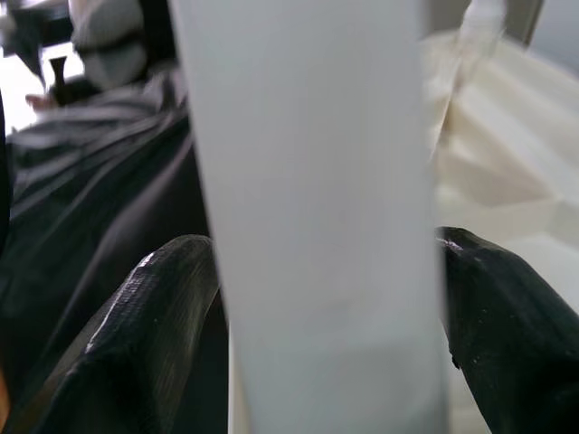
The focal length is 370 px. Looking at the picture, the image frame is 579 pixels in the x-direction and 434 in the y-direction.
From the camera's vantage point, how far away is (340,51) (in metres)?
0.065

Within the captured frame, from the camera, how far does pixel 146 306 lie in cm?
6.4

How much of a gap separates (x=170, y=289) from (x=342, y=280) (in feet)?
0.108

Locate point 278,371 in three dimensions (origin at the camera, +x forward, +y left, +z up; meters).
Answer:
(0.072, 0.002, -0.031)

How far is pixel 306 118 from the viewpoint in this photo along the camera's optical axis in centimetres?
6.6

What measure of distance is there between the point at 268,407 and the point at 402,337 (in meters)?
0.031

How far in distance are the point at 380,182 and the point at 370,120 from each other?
0.038ft

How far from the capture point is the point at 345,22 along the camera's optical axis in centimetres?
6.4

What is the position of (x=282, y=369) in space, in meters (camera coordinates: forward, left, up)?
(0.072, 0.001, -0.030)

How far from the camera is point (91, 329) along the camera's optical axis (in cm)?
6.1

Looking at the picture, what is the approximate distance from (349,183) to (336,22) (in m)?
0.029

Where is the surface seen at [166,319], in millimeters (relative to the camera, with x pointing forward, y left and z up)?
(66, 22, -19)

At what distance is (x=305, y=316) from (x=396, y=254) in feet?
0.072

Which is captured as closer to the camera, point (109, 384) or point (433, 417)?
point (109, 384)

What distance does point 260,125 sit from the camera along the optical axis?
6.7 cm

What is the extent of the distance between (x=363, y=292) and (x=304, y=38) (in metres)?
0.048

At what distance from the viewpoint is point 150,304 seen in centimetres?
6.4

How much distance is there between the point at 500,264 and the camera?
7.0 cm

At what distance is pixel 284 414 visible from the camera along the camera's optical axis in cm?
7.1
